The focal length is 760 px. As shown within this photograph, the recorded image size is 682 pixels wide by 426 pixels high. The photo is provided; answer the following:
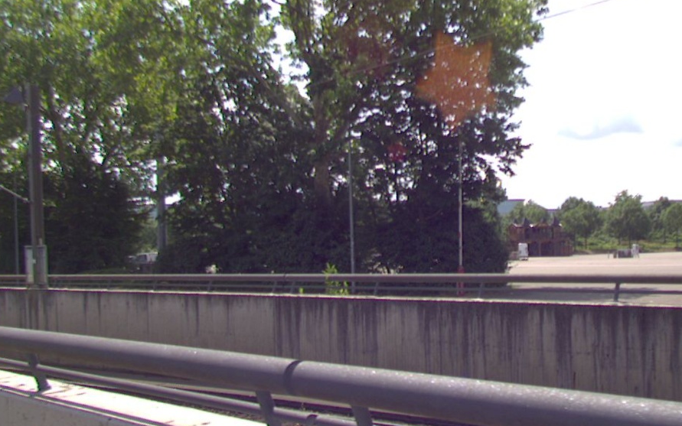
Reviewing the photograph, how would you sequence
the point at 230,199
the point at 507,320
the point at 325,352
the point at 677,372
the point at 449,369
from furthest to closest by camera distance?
1. the point at 230,199
2. the point at 325,352
3. the point at 449,369
4. the point at 507,320
5. the point at 677,372

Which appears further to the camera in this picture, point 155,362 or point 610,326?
point 155,362

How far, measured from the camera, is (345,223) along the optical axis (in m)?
31.8

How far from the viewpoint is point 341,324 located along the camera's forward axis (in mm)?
14163

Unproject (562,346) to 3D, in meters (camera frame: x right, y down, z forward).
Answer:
(3.22, 1.88, 10.77)

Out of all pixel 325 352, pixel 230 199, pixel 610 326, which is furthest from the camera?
pixel 230 199

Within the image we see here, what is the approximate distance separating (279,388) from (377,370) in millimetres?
2938

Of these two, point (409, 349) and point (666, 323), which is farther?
point (409, 349)

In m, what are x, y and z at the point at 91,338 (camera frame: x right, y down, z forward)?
(-6.72, 3.34, 21.43)

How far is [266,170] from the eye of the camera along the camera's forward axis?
3369cm

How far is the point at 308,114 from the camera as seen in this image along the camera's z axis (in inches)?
1355

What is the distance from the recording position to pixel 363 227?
2888cm

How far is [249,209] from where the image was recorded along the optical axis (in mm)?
34086

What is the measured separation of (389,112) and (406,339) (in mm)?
13745

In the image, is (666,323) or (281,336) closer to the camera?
(666,323)

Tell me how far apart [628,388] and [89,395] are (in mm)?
12615

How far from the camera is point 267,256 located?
109 feet

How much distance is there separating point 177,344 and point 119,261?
3103 cm

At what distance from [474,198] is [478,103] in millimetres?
3224

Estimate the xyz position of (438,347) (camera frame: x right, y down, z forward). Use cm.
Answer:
(161, 217, 1248)

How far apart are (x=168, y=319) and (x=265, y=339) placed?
3719mm

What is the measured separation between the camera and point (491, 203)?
90.1 feet

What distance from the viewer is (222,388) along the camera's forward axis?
16268 millimetres
